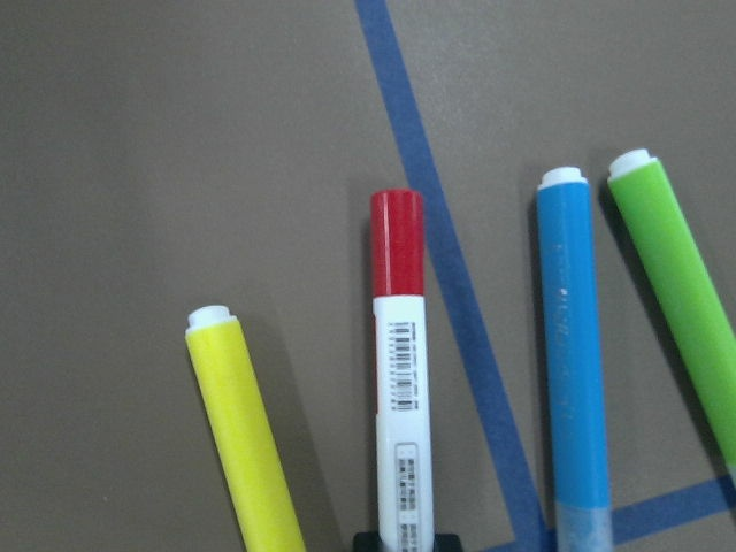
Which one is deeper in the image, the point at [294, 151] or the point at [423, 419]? the point at [294, 151]
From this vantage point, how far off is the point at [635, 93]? approximately 202 mm
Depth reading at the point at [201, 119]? approximately 192 mm
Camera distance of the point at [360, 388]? approximately 182 mm
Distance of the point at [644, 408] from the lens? approximately 184 mm
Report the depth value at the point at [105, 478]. approximately 175 mm
